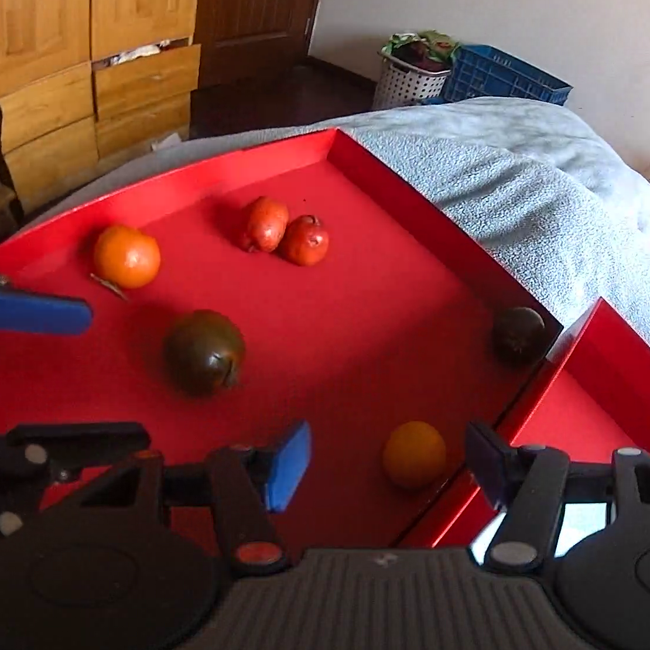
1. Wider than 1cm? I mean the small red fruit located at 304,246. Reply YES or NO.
YES
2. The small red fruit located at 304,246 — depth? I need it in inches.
10.3
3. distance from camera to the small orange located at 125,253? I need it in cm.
19.6
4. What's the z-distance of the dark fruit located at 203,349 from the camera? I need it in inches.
7.3
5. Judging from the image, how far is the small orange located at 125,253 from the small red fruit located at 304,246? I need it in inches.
4.3
